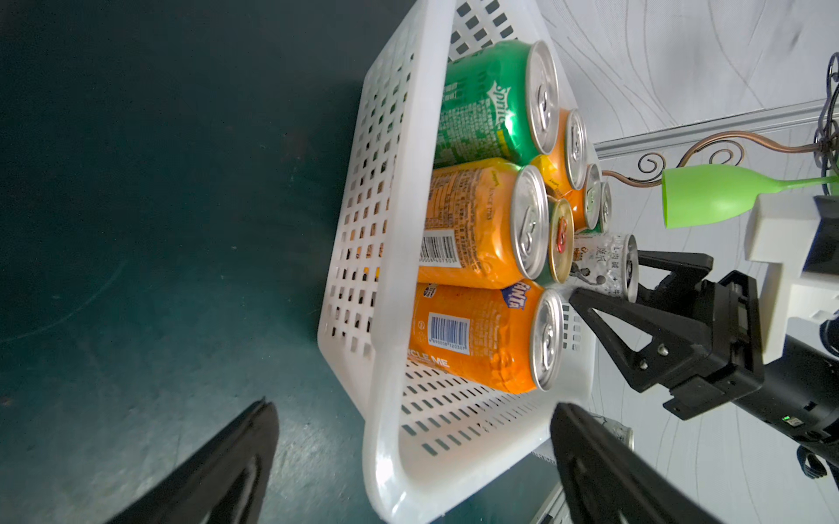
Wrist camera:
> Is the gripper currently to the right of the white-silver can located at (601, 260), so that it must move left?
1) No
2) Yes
1) No
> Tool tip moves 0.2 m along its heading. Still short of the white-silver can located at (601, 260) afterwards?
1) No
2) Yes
1) No
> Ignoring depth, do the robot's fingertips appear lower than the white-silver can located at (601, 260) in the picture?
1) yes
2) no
1) yes
